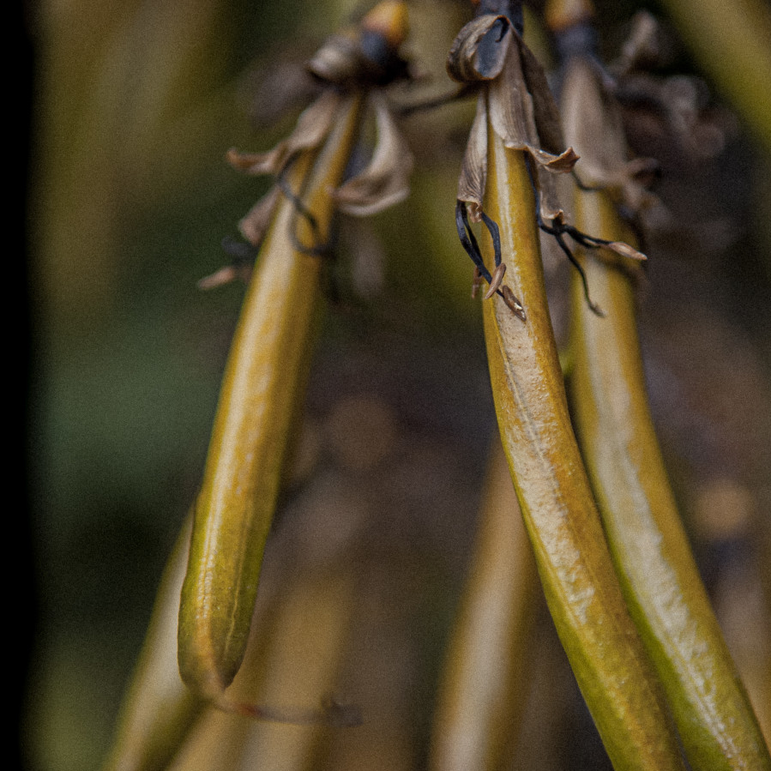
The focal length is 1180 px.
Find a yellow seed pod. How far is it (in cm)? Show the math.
Location: (258, 423)
Edges: (197, 688), (349, 93)
Size in the image = √((349 − 197)² + (688 − 93)²) = 614 px
Actual size ≈ 4.8 cm
Depth = focal length × actual size / size in the image = 1180 × 4.8 / 614 = 9.2 cm
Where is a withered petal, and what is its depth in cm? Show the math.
Location: (379, 168)
Edges: (364, 216), (385, 98)
Size in the image = √((385 − 364)² + (216 − 98)²) = 120 px
Actual size ≈ 1.0 cm
Depth = focal length × actual size / size in the image = 1180 × 1.0 / 120 = 9.8 cm
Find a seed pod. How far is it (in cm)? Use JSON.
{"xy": [670, 568], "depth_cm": 8.8}
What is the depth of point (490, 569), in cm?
11.9
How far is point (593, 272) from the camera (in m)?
0.10
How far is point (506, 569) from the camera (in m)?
0.12
